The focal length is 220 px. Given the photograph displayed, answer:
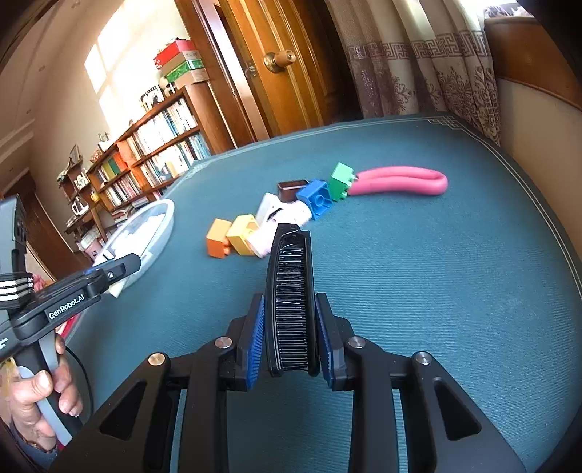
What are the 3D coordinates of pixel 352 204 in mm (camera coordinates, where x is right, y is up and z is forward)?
(73, 42, 240)

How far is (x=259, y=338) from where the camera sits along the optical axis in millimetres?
92

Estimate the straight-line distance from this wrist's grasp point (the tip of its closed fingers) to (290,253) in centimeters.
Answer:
3.0

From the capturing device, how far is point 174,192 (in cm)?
51.6

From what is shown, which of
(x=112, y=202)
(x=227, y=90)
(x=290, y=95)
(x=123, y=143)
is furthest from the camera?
(x=112, y=202)

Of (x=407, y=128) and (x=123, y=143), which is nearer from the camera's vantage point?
(x=407, y=128)

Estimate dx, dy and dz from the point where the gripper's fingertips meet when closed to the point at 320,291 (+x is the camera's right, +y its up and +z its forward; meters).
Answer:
(0.026, -0.003, 0.047)

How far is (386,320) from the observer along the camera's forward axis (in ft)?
0.451

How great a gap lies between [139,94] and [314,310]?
1870 mm

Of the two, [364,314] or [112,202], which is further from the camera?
[112,202]

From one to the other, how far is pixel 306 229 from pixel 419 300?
136mm

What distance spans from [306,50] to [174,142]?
1021 mm

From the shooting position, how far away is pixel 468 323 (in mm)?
107

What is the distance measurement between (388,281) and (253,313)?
111 mm

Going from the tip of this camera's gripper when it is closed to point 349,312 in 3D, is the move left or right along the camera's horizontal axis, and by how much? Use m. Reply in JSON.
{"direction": "right", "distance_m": 0.044}

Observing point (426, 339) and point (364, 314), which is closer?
point (426, 339)

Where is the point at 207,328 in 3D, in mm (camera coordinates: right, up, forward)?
(-73, -78, 185)

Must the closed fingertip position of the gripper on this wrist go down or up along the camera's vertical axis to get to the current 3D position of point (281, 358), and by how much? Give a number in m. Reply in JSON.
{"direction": "down", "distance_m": 0.019}

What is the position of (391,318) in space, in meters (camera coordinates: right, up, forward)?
(0.073, -0.053, 0.137)

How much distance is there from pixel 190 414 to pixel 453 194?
0.277 m

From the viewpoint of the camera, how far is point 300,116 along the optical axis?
64.2 cm

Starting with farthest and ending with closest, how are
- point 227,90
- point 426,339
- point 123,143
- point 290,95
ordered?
point 123,143 > point 227,90 > point 290,95 > point 426,339

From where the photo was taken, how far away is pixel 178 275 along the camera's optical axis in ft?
0.836

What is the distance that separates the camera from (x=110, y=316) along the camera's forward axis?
24.5 cm

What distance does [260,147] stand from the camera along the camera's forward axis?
0.525 meters

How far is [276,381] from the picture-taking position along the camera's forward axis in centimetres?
13.3

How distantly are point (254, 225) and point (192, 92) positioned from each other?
118.1cm
